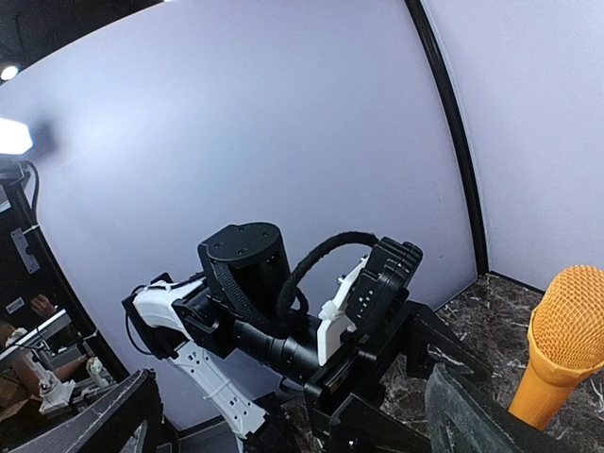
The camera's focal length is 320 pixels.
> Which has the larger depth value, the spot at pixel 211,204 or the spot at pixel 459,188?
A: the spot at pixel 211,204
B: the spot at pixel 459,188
B: the spot at pixel 459,188
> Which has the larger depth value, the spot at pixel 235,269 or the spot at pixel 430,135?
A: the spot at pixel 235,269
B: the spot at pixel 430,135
B: the spot at pixel 430,135
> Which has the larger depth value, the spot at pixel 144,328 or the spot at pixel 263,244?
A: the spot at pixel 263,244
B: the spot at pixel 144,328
B: the spot at pixel 144,328
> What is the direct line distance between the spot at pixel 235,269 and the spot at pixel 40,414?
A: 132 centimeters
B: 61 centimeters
A: 132 centimeters
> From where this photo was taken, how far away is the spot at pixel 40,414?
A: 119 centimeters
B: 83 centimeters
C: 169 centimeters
B: 83 centimeters
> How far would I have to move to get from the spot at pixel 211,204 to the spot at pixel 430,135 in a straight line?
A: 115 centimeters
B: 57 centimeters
B: 57 centimeters
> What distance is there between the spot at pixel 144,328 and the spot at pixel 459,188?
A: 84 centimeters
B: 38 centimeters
A: 84 centimeters
